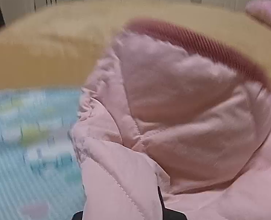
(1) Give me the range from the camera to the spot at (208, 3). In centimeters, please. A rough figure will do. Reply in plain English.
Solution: In camera coordinates, the spot at (208, 3) has a depth of 218 cm.
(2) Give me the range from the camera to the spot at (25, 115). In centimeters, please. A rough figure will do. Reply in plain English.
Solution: In camera coordinates, the spot at (25, 115) has a depth of 32 cm.
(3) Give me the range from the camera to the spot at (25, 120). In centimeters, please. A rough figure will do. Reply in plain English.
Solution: In camera coordinates, the spot at (25, 120) has a depth of 31 cm.
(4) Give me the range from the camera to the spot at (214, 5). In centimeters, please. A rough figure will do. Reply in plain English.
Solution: In camera coordinates, the spot at (214, 5) has a depth of 219 cm.
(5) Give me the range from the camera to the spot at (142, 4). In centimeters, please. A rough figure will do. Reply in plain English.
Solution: In camera coordinates, the spot at (142, 4) has a depth of 120 cm.
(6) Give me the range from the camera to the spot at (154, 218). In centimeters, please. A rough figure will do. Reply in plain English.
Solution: In camera coordinates, the spot at (154, 218) has a depth of 8 cm.
